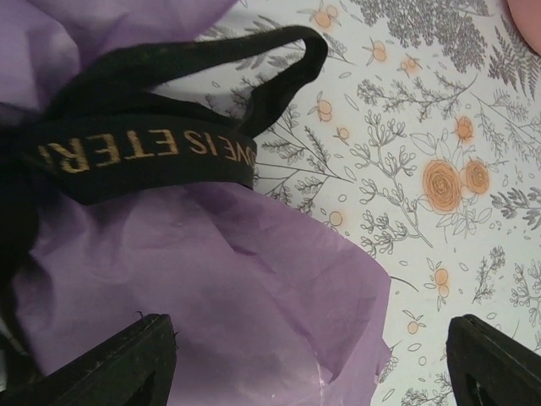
Looking at this photo directly, which side of the picture is the black ribbon @ x=157, y=152 on, left or right?

Left.

Would a small pan to the left move the black ribbon @ x=157, y=152 closer to the edge of the picture?

No.

